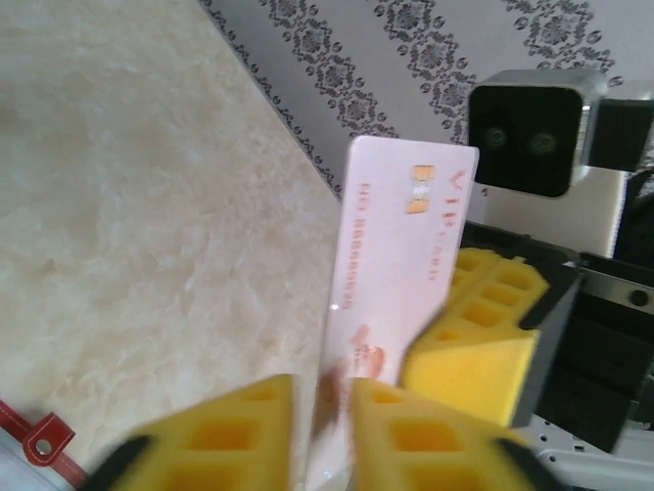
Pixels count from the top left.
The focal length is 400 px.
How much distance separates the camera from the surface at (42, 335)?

28.2 cm

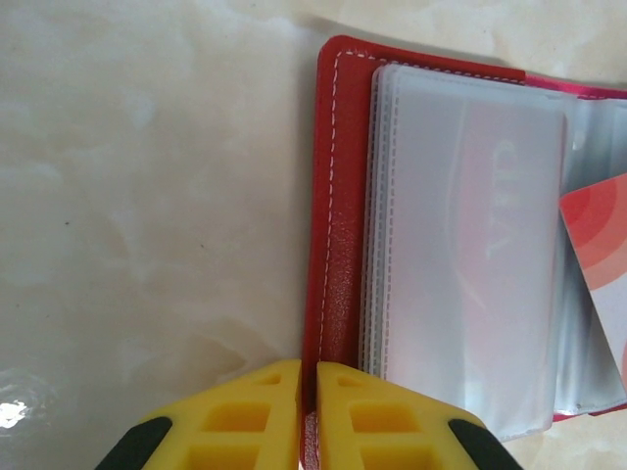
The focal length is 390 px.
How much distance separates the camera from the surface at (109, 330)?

8.0 cm

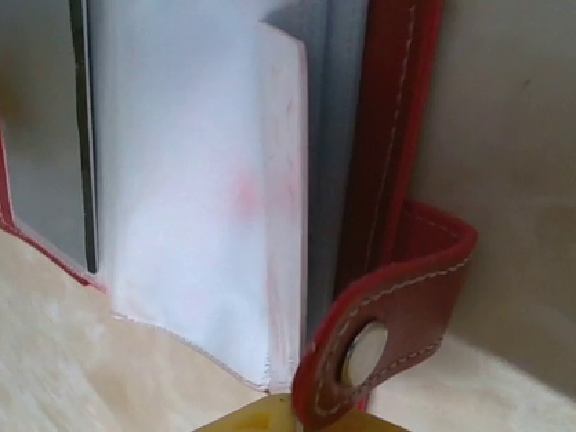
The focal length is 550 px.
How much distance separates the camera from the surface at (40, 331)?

22.6 cm

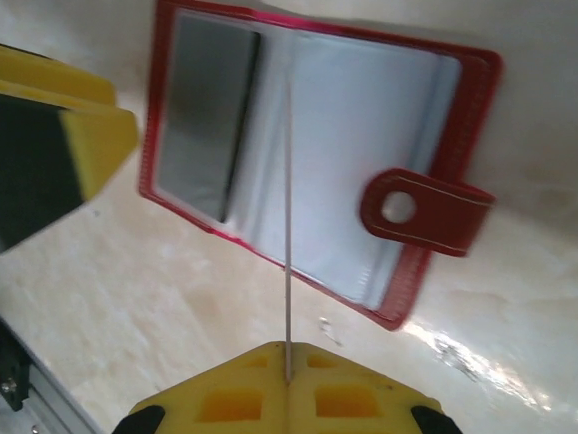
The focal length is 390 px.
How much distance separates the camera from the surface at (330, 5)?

15.1 cm

